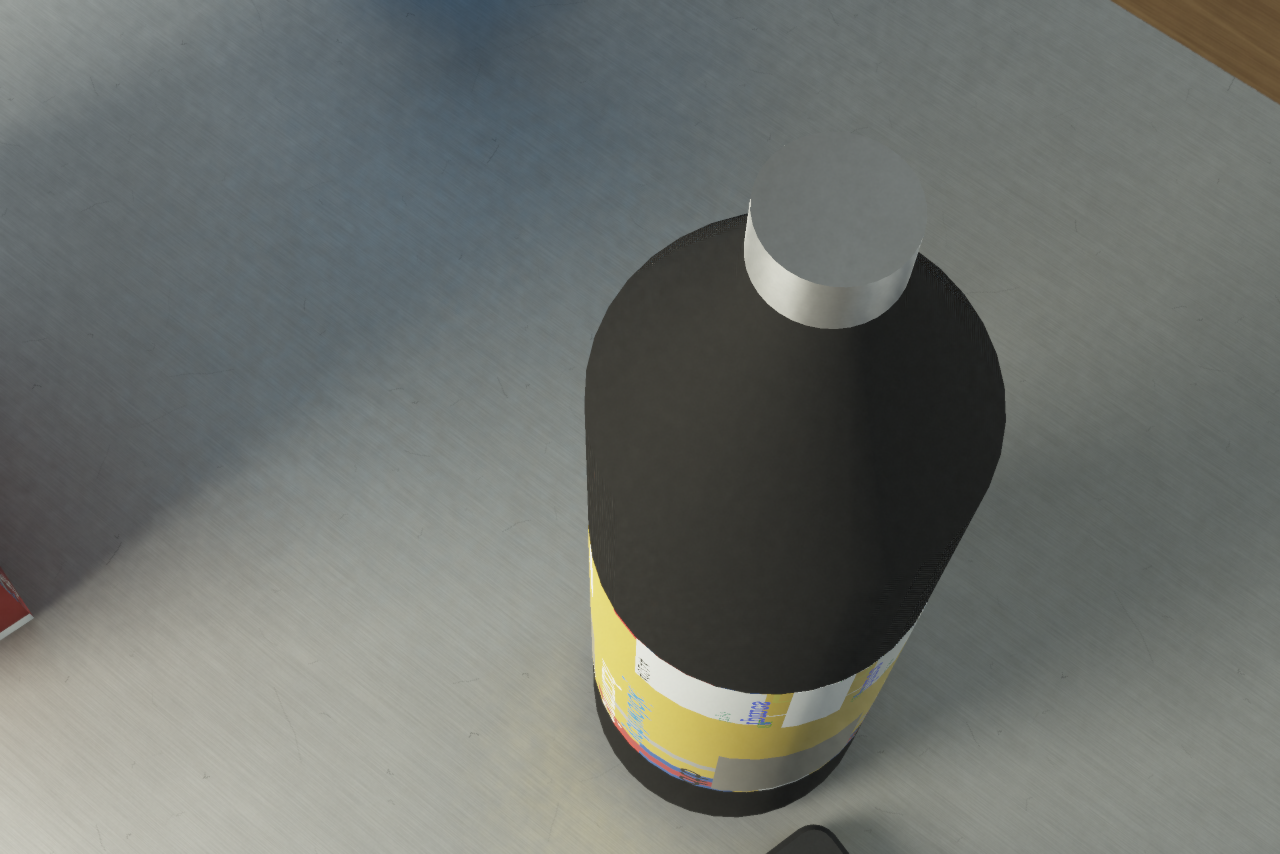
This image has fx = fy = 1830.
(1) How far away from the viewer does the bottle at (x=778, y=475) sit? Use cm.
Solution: 34.5
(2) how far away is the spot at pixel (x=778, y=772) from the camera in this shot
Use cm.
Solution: 52.1
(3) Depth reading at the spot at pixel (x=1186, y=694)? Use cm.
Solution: 59.6
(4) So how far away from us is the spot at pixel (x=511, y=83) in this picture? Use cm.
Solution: 68.3
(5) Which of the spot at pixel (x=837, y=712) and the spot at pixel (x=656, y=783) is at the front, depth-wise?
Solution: spot at pixel (x=837, y=712)
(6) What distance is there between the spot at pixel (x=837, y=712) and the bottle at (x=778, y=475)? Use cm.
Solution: 14.6
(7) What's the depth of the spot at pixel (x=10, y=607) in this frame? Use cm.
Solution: 58.3
